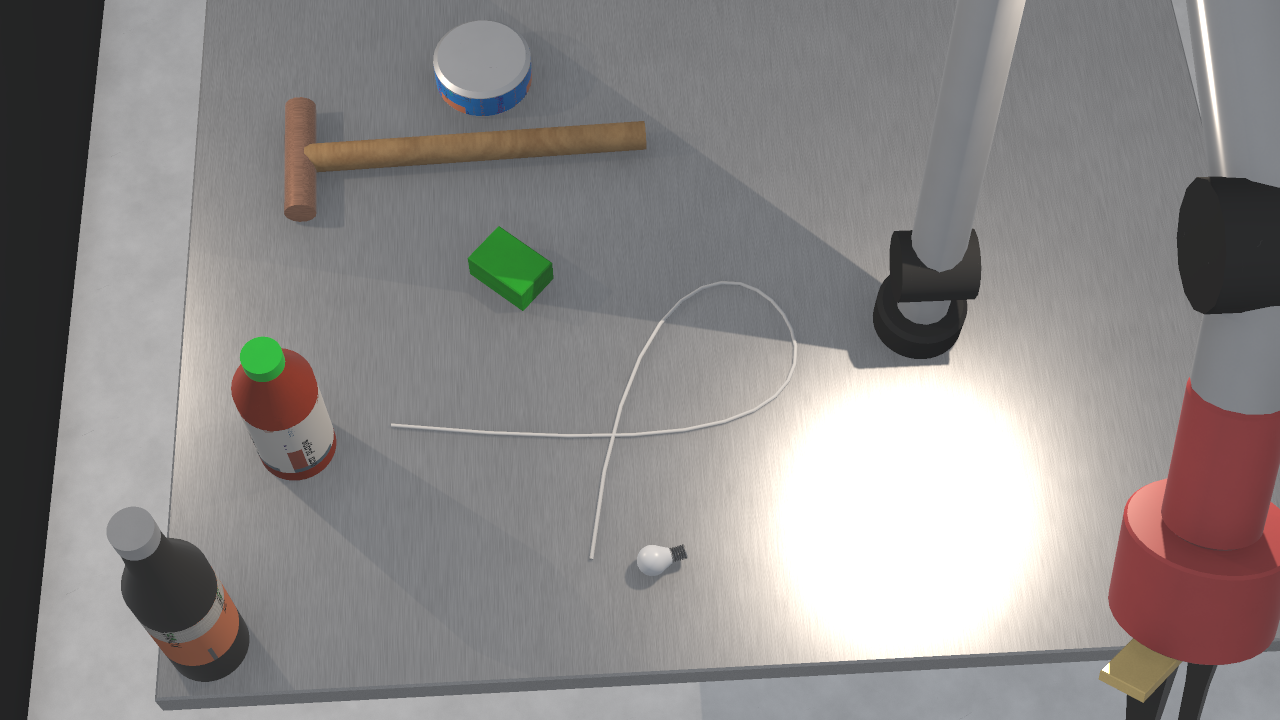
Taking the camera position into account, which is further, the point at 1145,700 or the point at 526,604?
the point at 526,604

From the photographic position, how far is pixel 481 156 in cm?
147.0

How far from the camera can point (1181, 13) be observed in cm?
241.5

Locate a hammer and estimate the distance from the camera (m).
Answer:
(429, 150), 1.463 m

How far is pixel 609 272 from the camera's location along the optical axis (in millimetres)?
1436

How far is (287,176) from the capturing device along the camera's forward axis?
145.0 centimetres

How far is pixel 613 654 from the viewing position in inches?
50.59

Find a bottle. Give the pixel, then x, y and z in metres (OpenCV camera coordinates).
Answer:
(283,410), at (-0.259, 0.037, 1.249)

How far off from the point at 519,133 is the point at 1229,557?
2.785 ft

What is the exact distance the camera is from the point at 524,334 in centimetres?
140.9

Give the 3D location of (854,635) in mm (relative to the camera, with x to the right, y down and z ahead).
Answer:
(162, 207, 1293)

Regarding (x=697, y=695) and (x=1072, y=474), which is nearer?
(x=1072, y=474)

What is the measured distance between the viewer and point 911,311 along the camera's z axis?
1366mm

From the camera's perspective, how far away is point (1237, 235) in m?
0.670

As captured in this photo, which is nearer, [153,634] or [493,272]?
[153,634]

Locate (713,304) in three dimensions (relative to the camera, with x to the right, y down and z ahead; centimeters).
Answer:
(6.1, -4.6, 142.3)

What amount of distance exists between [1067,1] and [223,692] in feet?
3.127

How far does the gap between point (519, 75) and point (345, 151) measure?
0.164m

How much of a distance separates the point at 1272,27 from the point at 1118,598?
265 millimetres
